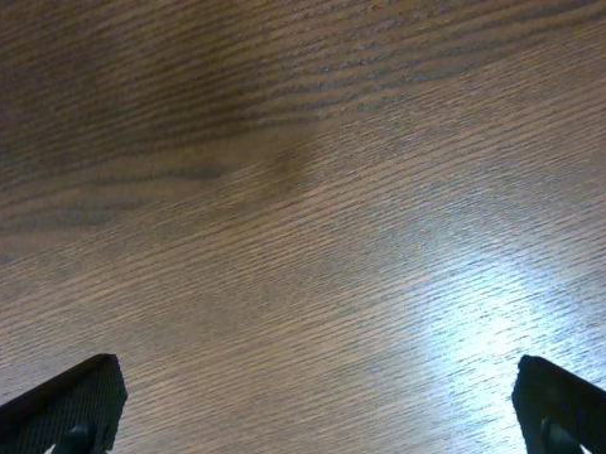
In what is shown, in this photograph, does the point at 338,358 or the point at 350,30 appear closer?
the point at 350,30

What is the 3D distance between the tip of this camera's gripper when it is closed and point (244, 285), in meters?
0.09

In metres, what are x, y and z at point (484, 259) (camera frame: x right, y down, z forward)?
(0.079, 0.014, 0.176)

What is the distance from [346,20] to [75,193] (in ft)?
0.42

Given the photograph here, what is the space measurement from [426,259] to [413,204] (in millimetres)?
25

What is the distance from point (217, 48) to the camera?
159mm

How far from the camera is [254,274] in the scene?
17.7cm

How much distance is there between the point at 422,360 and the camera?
0.18 metres

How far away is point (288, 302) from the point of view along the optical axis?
179 mm

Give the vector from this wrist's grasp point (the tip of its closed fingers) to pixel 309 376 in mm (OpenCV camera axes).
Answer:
(1, 34, 92)

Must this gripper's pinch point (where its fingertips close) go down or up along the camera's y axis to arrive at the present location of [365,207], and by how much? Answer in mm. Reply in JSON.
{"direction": "up", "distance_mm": 43}

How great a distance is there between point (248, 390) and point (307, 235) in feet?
0.25

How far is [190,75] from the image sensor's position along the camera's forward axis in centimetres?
16.1

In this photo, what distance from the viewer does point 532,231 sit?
17.3cm

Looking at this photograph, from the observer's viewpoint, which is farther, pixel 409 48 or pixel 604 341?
pixel 604 341

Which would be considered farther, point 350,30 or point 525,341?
point 525,341

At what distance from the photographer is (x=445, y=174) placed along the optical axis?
0.17 metres

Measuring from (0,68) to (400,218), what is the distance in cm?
16.9

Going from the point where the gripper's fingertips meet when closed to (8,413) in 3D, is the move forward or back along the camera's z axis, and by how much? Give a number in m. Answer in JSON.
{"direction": "back", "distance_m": 0.028}

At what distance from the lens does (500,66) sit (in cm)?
16.0

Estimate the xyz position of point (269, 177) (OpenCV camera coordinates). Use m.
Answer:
(-0.014, -0.020, 0.169)

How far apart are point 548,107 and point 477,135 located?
31 mm

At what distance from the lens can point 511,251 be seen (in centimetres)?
17.5

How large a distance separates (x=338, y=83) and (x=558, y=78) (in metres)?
0.09

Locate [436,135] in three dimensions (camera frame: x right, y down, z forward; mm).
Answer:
(54, -37, 165)
